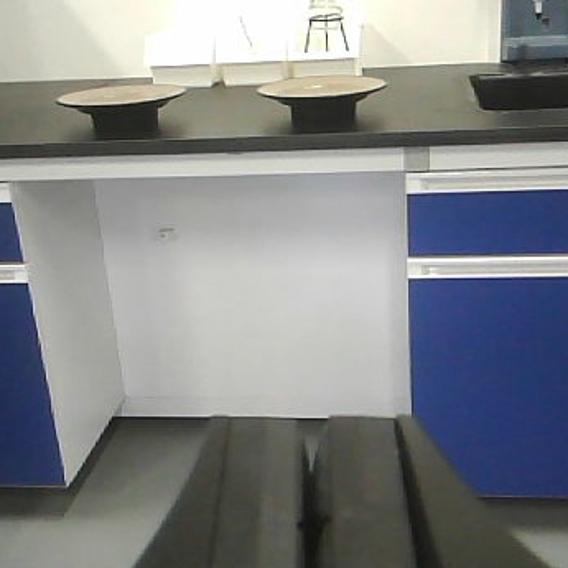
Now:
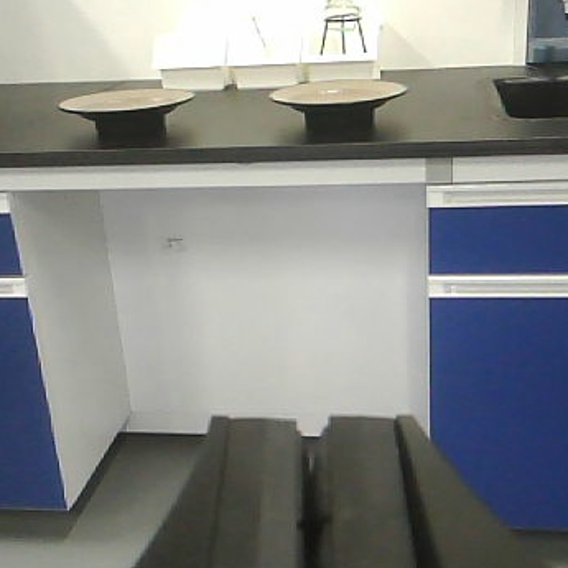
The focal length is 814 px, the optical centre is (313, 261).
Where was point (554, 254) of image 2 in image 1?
[524, 236]
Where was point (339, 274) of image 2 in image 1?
[324, 261]
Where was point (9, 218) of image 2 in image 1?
[10, 207]
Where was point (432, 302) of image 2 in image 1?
[411, 282]
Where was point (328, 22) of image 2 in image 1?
[312, 21]
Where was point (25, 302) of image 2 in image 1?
[26, 287]
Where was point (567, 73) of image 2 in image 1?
[539, 69]
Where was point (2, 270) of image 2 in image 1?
[4, 257]
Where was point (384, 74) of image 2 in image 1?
[365, 71]
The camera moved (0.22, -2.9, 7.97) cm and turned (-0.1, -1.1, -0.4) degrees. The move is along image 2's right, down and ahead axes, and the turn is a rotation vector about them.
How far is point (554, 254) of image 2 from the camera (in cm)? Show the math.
In image 1: (524, 236)
Lens distortion: small
Without the rotation = (524, 236) rotated by (0.1, 1.1, 0.4) degrees = (541, 236)
Shift in y = 236 − 254 = -18 px
Pixels from centre = 236 − 261 = -25 px
Depth = (focal length × move down − pixels from centre × move ahead) / shift = (814 × (-2.9) − (-25) × 7.97) / (-18) = (-2360.6 − (-199.25)) / (-18) = -2161.35 / (-18) = 120.1 cm
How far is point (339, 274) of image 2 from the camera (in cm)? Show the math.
In image 1: (324, 261)
Lens distortion: small
Without the rotation = (324, 261) rotated by (0.1, 1.1, 0.4) degrees = (340, 260)
Shift in y = 260 − 274 = -14 px
Pixels from centre = 260 − 261 = -1 px
Depth = (focal length × move down − pixels from centre × move ahead) / shift = (814 × (-2.9) − (-1) × 7.97) / (-14) = (-2360.6 − (-7.97)) / (-14) = -2352.63 / (-14) = 168.0 cm
